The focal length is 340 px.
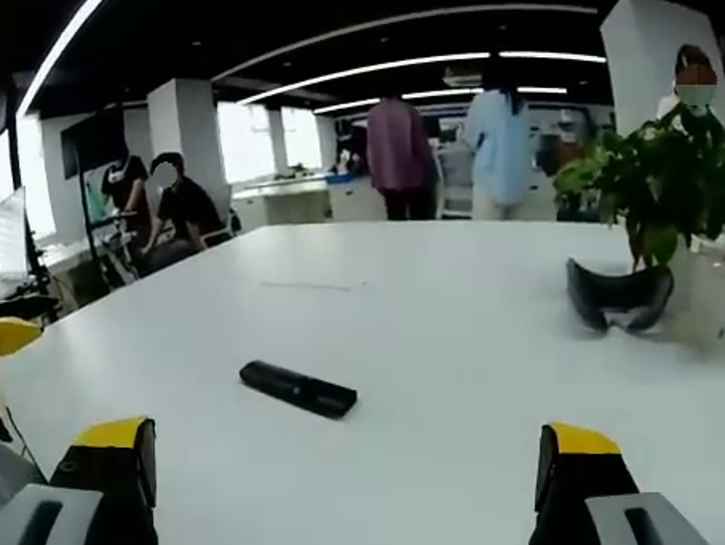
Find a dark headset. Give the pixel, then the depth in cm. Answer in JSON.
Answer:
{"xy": [618, 298], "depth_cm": 37.3}

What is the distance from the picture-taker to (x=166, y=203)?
1.911 m

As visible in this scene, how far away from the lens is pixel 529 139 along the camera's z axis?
1591 mm

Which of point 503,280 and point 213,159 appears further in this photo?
point 213,159

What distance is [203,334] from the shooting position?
0.495 meters

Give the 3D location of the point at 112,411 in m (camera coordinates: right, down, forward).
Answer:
(-0.306, 0.177, 0.307)

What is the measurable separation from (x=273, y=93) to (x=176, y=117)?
1591 millimetres

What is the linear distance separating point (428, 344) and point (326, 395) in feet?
0.526

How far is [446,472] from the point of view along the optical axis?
9.29 inches

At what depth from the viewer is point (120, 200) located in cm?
194.2

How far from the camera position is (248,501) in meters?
0.217

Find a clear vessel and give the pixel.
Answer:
(717, 301)

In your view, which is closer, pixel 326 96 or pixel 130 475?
pixel 130 475

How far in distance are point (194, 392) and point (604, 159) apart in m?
0.672

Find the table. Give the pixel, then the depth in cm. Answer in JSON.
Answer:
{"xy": [470, 381], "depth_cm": 34.3}

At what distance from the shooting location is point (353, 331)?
1.563 ft

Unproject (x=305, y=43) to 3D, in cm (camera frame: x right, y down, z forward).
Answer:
(-53.3, -224.9, 273.3)

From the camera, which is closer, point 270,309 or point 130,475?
point 130,475

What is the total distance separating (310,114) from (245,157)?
1.195 meters

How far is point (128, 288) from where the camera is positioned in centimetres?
74.5
